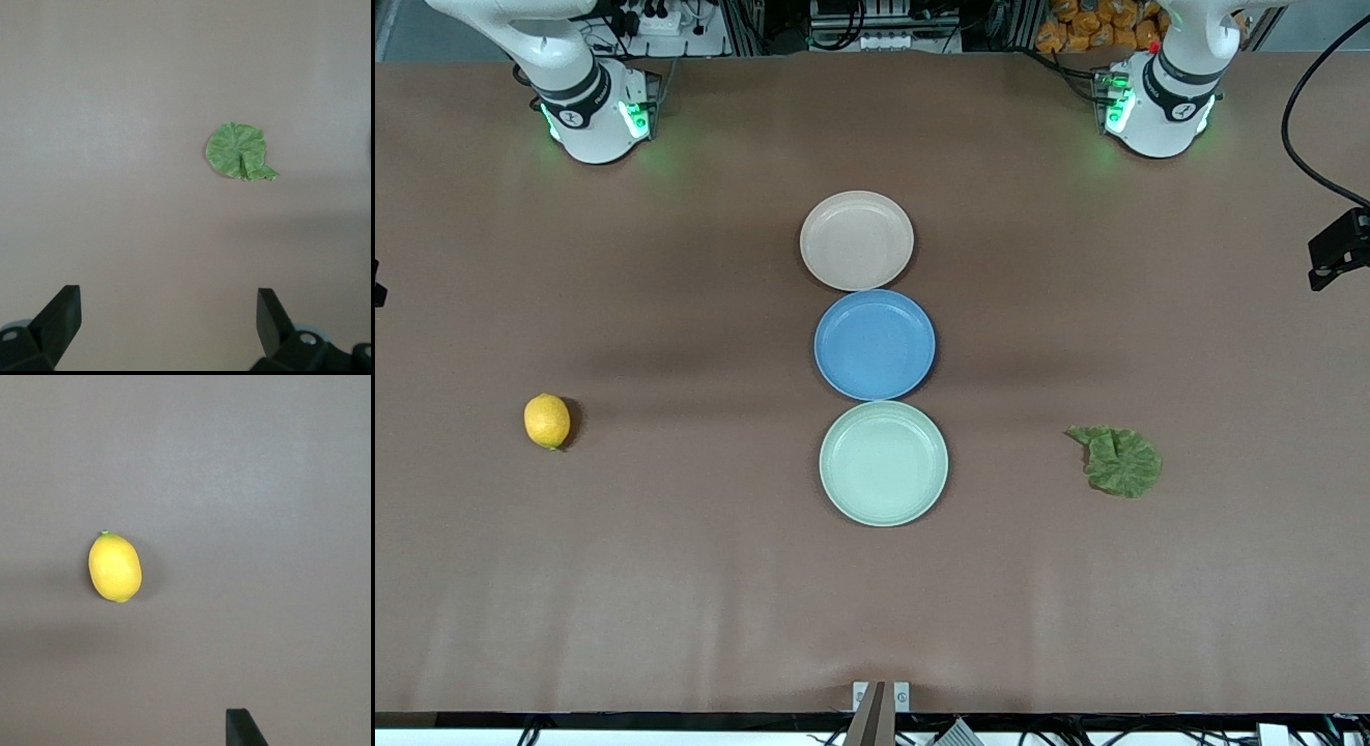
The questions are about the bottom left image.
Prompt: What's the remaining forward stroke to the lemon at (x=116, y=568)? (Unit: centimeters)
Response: Estimated 37 cm.

